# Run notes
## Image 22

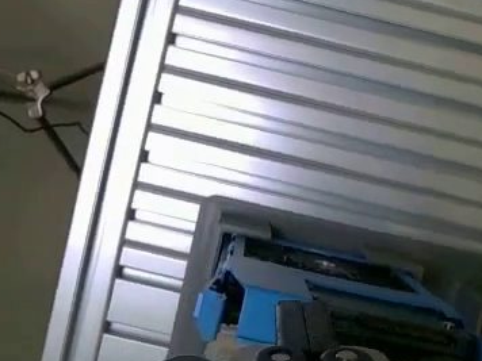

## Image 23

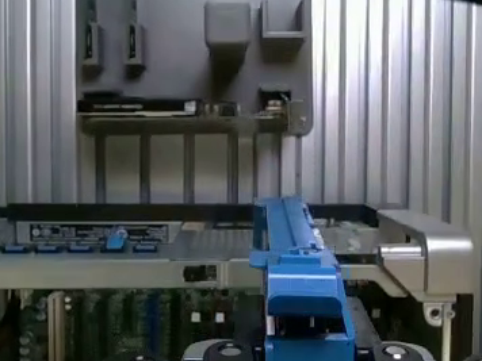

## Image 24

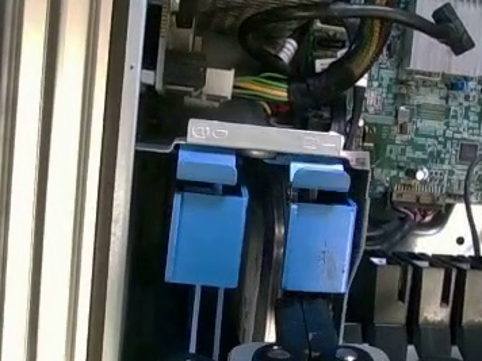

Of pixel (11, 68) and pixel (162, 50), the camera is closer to pixel (162, 50).
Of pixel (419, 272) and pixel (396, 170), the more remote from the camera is pixel (396, 170).
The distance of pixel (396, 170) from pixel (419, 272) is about 8.6 cm.
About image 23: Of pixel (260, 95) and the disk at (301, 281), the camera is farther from pixel (260, 95).
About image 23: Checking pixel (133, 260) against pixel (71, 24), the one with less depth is pixel (133, 260).
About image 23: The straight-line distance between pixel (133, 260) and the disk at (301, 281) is 21.3 cm.
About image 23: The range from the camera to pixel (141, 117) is 40.2 cm.
